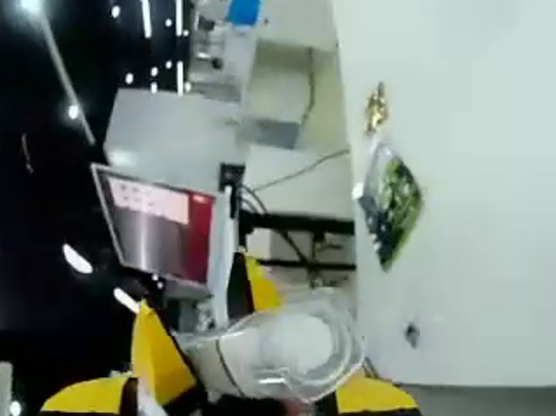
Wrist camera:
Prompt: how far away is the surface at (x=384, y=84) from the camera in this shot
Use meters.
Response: Approx. 0.469 meters

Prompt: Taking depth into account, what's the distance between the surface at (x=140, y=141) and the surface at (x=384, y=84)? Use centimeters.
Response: Approx. 468.5 centimeters

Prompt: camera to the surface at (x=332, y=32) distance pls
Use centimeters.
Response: Approx. 280.6 centimeters

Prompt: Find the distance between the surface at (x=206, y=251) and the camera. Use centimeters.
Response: Approx. 72.4 centimeters

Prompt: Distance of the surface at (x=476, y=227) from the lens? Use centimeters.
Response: Approx. 27.0 centimeters

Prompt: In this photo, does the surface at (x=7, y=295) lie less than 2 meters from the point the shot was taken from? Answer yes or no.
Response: Yes

